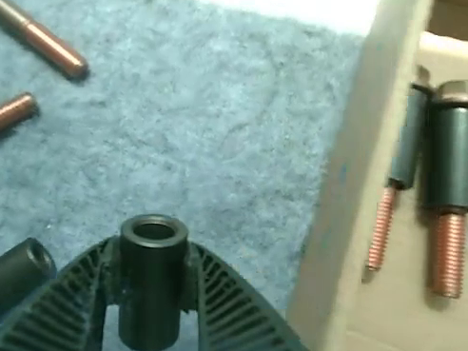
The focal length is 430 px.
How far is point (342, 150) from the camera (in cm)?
15.1
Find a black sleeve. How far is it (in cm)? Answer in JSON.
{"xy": [152, 299], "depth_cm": 11.6}
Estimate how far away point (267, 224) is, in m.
0.165
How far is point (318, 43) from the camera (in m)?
0.178
